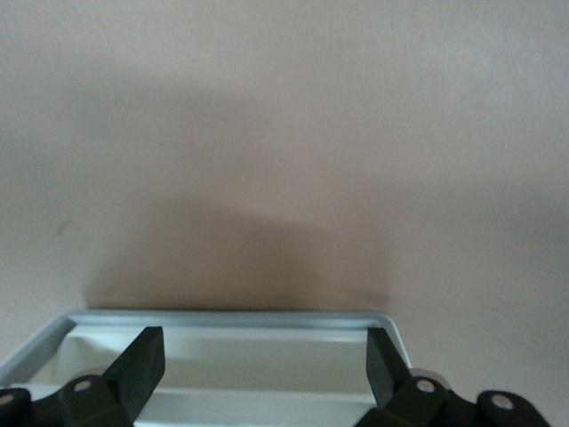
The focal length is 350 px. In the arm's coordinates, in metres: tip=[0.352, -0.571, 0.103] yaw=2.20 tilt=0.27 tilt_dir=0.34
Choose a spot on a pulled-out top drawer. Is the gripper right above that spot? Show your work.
Pulled-out top drawer: pixel (230, 318)
Spot straight below the gripper: (285, 248)
Error right in the picture ≈ -0.044 m
Error up in the picture ≈ -0.059 m
Picture right, in the arm's axes = (cos(yaw), sin(yaw)) = (cos(2.20), sin(2.20)) = (-0.589, 0.808)
Picture up, in the arm's axes = (-sin(yaw), cos(yaw)) = (-0.808, -0.589)
Move = error right × picture right + error up × picture up = -0.044 × (-0.589, 0.808) + (-0.059) × (-0.808, -0.589) = (0.074, -0.001) m
New position = tip + move = (0.352, -0.571) + (0.074, -0.001) = (0.426, -0.572) m
Length of the move = √(0.074² + (-0.001)²) = 0.074 m
Lined up (within 0.02 m)? 0.074 ≥ 0.02, so no
